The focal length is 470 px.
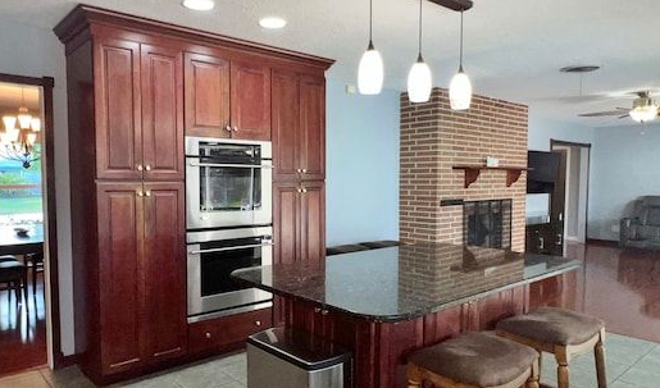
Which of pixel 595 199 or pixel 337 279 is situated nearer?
pixel 337 279

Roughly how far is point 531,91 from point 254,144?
11.0ft

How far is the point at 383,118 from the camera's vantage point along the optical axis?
501 centimetres

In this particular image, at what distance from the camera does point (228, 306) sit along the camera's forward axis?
3.25m

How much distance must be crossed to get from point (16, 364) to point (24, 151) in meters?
2.90

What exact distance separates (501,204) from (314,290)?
445 cm

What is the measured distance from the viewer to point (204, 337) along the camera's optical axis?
313cm

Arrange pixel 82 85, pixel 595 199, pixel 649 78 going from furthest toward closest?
1. pixel 595 199
2. pixel 649 78
3. pixel 82 85

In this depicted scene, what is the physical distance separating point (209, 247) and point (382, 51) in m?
1.90

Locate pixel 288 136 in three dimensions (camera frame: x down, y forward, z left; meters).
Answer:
(-0.44, 3.55, 0.32)

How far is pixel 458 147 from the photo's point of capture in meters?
5.07

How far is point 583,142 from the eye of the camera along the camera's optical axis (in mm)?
8495

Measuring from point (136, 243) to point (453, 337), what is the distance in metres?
1.89

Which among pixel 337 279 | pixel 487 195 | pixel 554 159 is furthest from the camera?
pixel 554 159

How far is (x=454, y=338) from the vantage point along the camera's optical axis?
6.55 feet

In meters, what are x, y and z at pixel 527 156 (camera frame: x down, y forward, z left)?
(-0.50, 6.40, -2.63)

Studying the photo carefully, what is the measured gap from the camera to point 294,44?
3.28m

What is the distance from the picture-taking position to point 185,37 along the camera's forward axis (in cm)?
292

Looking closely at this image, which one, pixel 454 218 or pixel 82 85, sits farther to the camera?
pixel 454 218

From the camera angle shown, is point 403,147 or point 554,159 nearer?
point 403,147

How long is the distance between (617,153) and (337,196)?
6.57 m

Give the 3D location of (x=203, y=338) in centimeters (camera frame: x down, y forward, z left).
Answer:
(98, 313, 86)

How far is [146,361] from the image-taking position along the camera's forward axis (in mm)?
2881
